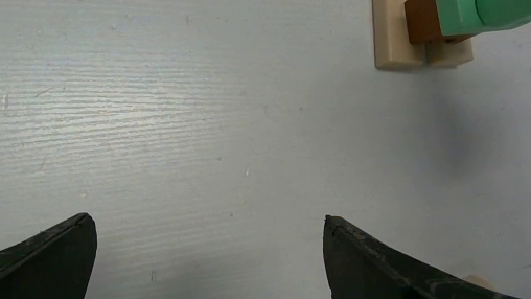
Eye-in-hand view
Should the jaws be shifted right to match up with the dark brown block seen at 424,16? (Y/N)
Y
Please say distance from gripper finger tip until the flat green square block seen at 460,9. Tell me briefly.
My estimate: 0.203m.
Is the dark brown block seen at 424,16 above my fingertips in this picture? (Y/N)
Y.
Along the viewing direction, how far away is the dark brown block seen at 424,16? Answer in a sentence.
That's 0.263m.
